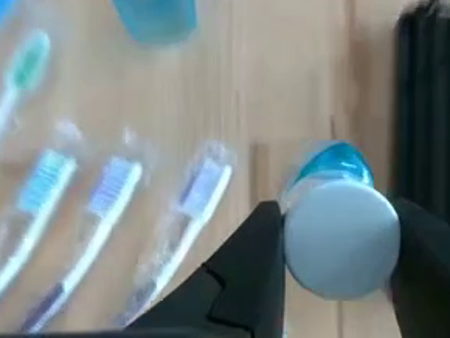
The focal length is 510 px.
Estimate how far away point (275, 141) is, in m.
0.268
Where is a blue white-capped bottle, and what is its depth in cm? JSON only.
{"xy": [337, 227], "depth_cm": 9.6}
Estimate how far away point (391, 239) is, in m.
0.094
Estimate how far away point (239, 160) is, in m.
0.264
